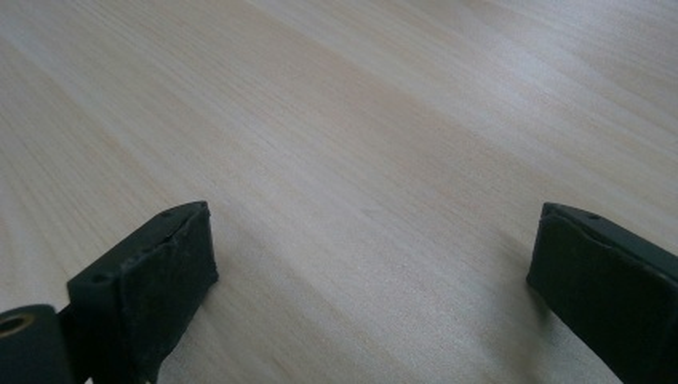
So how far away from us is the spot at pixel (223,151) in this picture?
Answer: 11.8 centimeters
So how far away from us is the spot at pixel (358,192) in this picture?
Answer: 11.1 centimeters
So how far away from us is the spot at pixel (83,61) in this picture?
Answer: 13.8 centimeters
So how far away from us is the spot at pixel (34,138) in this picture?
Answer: 12.1 centimeters
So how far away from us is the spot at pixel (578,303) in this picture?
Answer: 6.9 centimeters
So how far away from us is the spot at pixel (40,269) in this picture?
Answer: 9.9 centimeters
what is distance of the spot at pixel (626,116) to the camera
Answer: 12.5 centimeters
